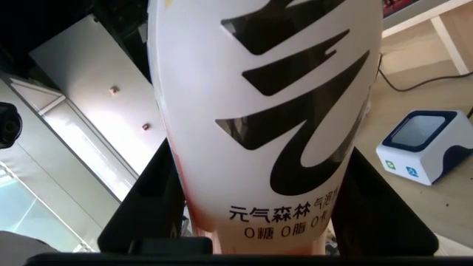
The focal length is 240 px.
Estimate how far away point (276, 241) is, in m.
0.079
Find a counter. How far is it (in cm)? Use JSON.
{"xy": [443, 103], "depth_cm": 52.3}
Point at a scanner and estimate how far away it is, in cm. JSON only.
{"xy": [423, 157], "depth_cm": 33.5}
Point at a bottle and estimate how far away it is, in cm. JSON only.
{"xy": [258, 88], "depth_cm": 5.4}
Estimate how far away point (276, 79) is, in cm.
5.4
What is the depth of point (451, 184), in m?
0.332
